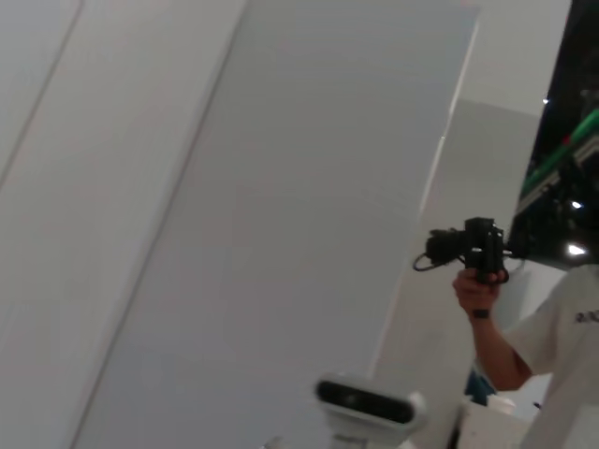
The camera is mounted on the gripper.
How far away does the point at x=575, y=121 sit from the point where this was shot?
Its depth is about 4.632 m.
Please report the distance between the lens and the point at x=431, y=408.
It's 1.726 m away.
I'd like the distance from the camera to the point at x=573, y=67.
Approximately 4.142 m.
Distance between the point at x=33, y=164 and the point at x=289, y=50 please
roughly 0.505 m
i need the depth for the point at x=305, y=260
I'd say 0.855 m.
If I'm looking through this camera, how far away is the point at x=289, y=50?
It's roughly 0.946 m from the lens.
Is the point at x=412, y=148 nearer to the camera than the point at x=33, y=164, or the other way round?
the point at x=33, y=164
